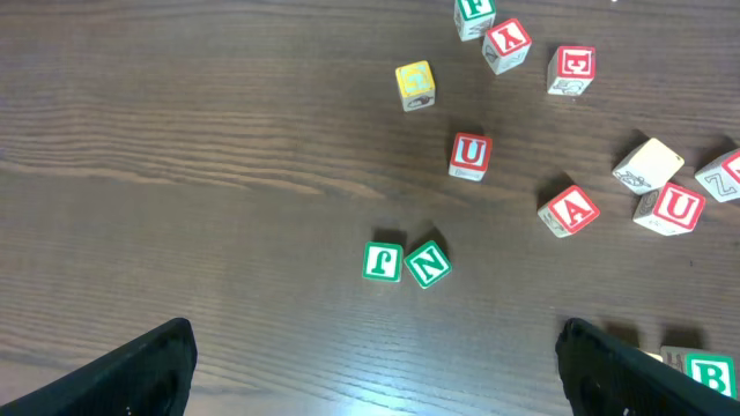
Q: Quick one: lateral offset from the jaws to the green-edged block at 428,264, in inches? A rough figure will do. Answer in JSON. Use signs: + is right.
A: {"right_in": 2}
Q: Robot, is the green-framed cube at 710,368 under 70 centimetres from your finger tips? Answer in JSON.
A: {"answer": true}
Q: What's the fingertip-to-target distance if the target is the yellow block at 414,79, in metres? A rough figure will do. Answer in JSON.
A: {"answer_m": 0.29}
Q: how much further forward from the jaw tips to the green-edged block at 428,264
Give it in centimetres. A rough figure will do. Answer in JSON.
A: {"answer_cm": 18}
